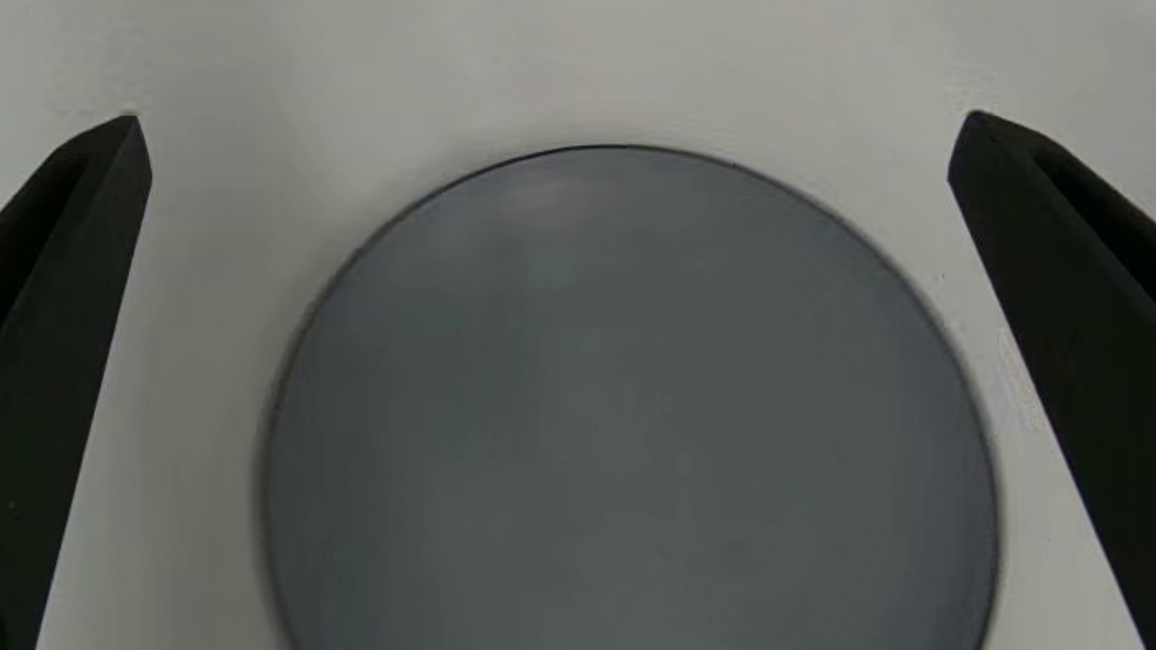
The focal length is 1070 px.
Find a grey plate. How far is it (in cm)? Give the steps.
Location: (634, 501)
Endpoints: (267, 454), (985, 446)
Size in pixels = √((985 - 267)² + (454 - 446)²) = 718 px
Real size ≈ 22.3 cm
Distance = focal length × real size / size in pixels = 1070 × 22.3 / 718 = 33.2 cm
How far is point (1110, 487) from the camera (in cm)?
9.4
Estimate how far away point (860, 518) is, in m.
0.326
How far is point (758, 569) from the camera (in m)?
0.324
